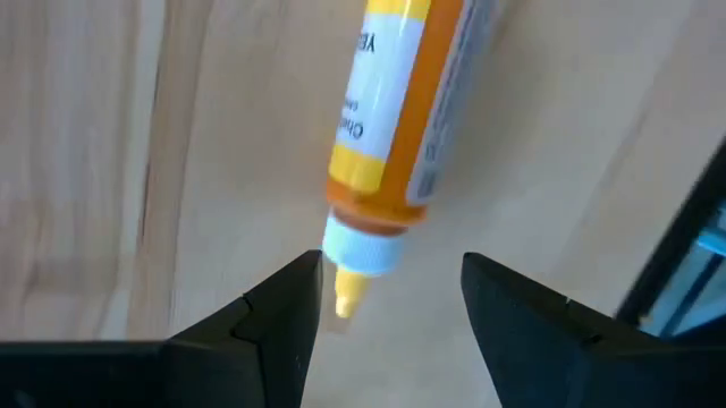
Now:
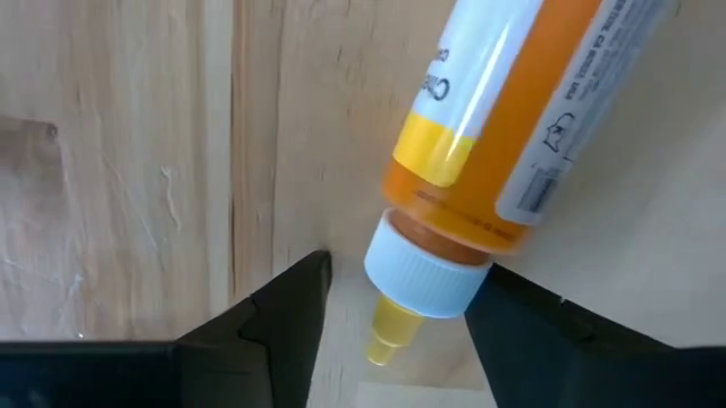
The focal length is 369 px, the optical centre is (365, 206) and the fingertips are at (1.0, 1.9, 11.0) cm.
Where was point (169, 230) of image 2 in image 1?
[87, 185]
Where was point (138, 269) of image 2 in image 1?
[52, 216]
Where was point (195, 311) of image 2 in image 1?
[105, 253]
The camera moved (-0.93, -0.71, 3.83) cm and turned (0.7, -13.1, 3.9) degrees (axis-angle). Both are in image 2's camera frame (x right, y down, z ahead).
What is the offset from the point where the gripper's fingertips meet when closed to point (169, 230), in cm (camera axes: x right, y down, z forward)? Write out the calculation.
In image 1: (87, 185)
Lens distortion: small, but there's too little parallax to triangulate reliably
Depth by eye ≈ 9.9 cm
Right of the camera = (x − centre x) × depth ÷ focal length = (169 − 365) × 9.9 ÷ 369 = -5.3 cm
Down from the camera = (y − centre y) × depth ÷ focal length = (230 − 206) × 9.9 ÷ 369 = 0.6 cm
Offset = (right, down, depth) − fingertips = (-5.3, 0.6, 9.9) − (1.0, 1.9, 11.0) = (-6.3, -1.3, -1.1) cm
If I closed now, would that point be between the fingertips? no
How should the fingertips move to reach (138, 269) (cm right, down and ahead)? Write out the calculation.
In image 1: (52, 216)
Lens distortion: small
Corrected for the turn = (52, 216) rotated by (-0.7, 13.1, -3.9) degrees = (176, 234)
Disparity in x = 176 − 138 = 38 px
Pixels from centre = 176 − 365 = -189 px
Depth = (focal length × move right − pixels from centre × move ahead) ÷ disparity = (369 × (-0.93) − (-189) × 3.83) ÷ 38 = (-343.17 − (-723.87)) ÷ 38 = 380.7 ÷ 38 = 10.0 cm
Right of the camera = (x − centre x) × depth ÷ focal length = (138 − 365) × 10.0 ÷ 369 = -6.2 cm
Down from the camera = (y − centre y) × depth ÷ focal length = (269 − 206) × 10.0 ÷ 369 = 1.7 cm
Offset = (right, down, depth) − fingertips = (-6.2, 1.7, 10.0) − (1.0, 1.9, 11.0) = (-7.2, -0.2, -1.0) cm
If I closed now, would that point be between the fingertips? no
